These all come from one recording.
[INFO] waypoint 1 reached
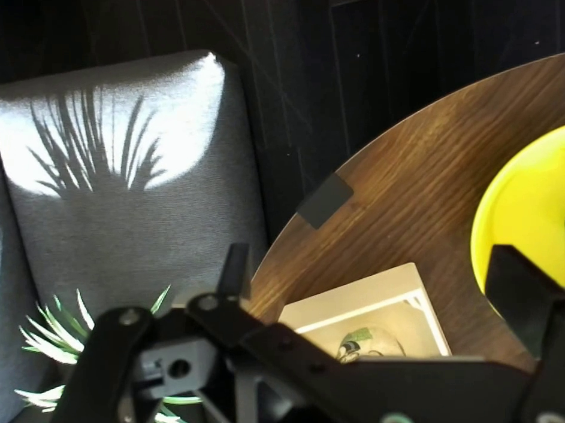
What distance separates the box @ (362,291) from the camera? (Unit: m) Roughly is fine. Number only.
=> 0.4
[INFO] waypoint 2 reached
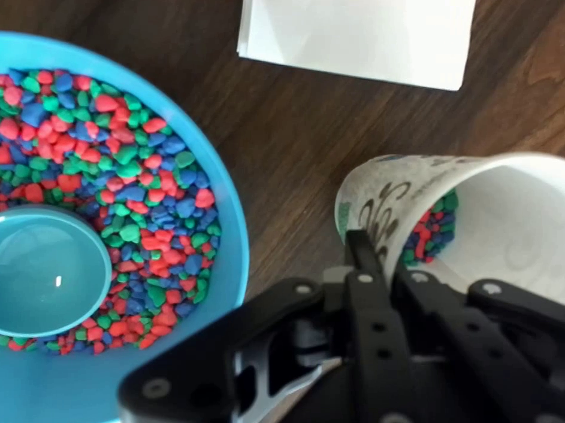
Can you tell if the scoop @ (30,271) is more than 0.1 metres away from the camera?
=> yes
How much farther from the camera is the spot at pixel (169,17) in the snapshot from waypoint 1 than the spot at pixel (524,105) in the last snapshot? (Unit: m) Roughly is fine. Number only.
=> 1.2
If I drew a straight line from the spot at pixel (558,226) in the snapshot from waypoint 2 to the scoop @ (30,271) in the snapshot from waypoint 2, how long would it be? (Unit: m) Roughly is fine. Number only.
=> 0.2
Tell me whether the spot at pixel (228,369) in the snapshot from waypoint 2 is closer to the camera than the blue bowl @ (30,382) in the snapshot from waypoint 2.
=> yes
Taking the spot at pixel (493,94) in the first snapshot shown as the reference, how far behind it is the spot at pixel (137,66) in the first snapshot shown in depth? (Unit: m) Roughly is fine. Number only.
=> 0.8
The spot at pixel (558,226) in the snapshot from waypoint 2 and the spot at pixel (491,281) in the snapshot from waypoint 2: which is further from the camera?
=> spot at pixel (558,226) in the snapshot from waypoint 2
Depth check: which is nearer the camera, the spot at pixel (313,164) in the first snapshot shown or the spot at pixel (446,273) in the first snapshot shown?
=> spot at pixel (446,273) in the first snapshot shown
